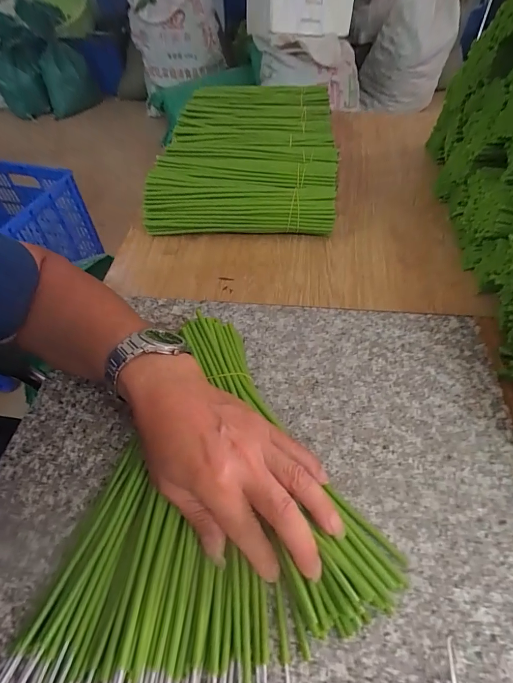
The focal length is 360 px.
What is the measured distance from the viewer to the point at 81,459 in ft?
1.054

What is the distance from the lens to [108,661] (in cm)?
21.8

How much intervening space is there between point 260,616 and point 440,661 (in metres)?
0.118

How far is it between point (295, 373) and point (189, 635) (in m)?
0.226

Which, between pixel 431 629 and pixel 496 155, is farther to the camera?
pixel 496 155

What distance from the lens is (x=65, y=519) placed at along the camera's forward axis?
290mm

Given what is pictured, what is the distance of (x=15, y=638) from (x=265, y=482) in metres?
0.199

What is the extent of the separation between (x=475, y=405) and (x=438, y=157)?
1.617 feet

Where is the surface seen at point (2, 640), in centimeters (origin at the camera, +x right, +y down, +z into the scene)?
(-17.1, 20.2, 24.1)

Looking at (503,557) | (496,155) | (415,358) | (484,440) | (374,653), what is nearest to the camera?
(374,653)

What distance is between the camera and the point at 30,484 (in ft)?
1.013

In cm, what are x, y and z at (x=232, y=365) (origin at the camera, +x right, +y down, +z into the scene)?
(-2.2, 2.3, 33.0)

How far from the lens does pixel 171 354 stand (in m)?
0.295

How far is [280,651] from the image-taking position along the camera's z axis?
0.231m

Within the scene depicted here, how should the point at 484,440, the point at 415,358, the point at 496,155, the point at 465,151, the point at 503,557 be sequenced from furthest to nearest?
the point at 465,151 > the point at 496,155 > the point at 415,358 > the point at 484,440 > the point at 503,557

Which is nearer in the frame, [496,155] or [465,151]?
[496,155]

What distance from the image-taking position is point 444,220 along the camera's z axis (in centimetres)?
53.5

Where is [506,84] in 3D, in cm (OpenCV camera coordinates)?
(29.4, -30.2, 43.5)

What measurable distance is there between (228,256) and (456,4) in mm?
2270

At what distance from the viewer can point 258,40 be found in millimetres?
2075

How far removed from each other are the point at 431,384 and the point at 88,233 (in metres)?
1.482

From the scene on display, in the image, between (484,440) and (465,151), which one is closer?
(484,440)

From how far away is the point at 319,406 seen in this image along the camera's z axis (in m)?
0.345
